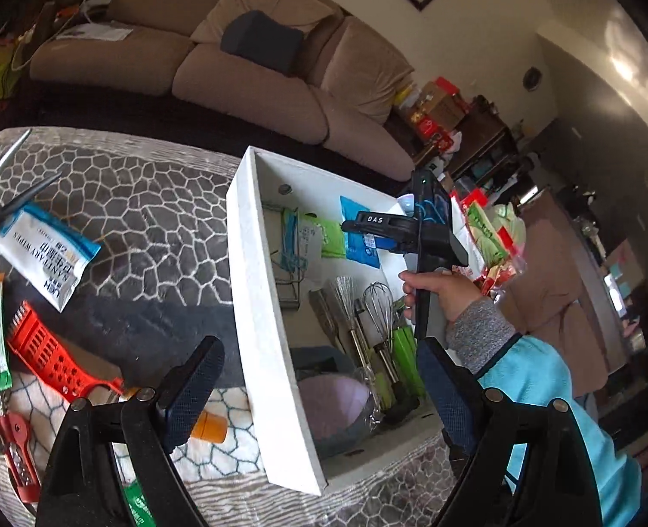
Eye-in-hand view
- Which sits in front relative to the camera, the white container at pixel (257, 300) or the honeycomb-patterned blanket at pixel (149, 214)?
= white container
- From where this photo was taken, how far away is the whisk at pixel (378, 300)? Measure in cm.
= 46.4
- What is the distance between the spot at pixel (473, 355) and the honeycomb-patterned blanket at pixel (149, 214), measured point to point? Measure in cm.
= 41.1
- Depth estimate for the spot at pixel (309, 480), please. Measure in cm.
= 15.1
- is the camera less than 11 cm away from the spot at pixel (243, 413)
Reply YES or NO.
= NO
- Distance of the spot at pixel (332, 308) from the lens? Measure in cm.
= 38.4
- Estimate the extra distance from the camera to the spot at pixel (318, 327) compared with the spot at pixel (473, 355). Measure in cm.
= 13.8
